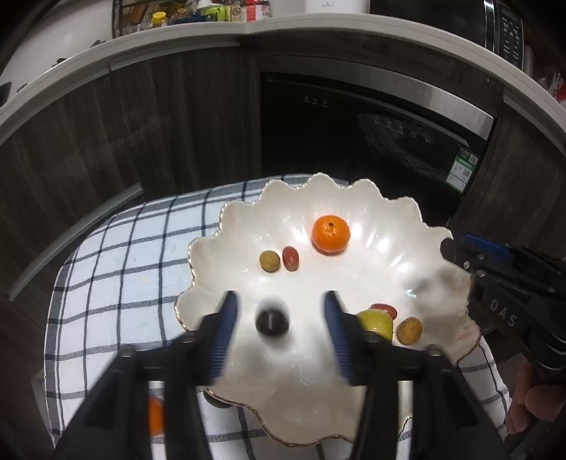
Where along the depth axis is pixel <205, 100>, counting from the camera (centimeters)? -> Roughly 47.8 cm.
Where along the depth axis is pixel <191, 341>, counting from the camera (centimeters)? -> Roughly 7.5 cm.
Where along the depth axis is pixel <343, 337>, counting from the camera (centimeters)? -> Roughly 7.9 cm.
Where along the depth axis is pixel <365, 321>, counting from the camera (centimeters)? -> Roughly 15.9 cm.
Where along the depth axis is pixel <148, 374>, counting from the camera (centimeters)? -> Roughly 5.8 cm.
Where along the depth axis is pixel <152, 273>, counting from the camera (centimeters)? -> Roughly 24.1 cm.
